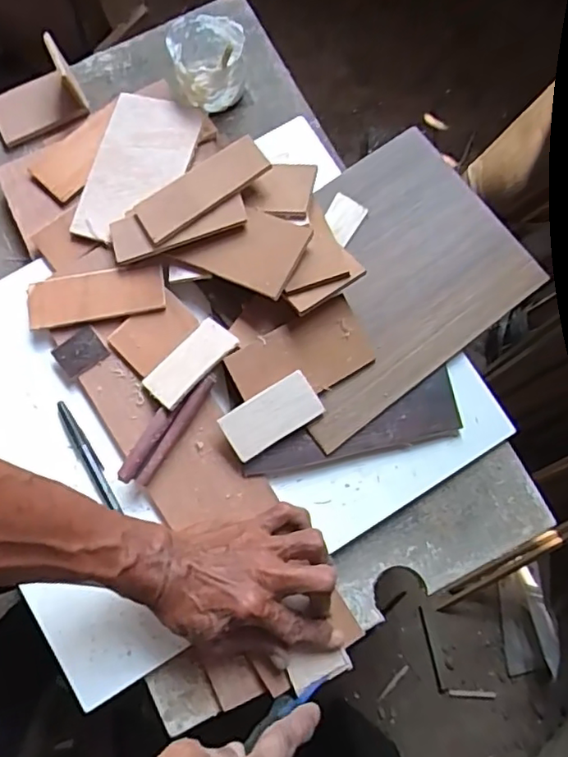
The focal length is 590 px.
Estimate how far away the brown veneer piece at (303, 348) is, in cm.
47.6
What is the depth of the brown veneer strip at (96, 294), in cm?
48.9
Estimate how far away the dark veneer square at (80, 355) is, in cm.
48.5
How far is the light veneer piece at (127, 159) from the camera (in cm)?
50.4
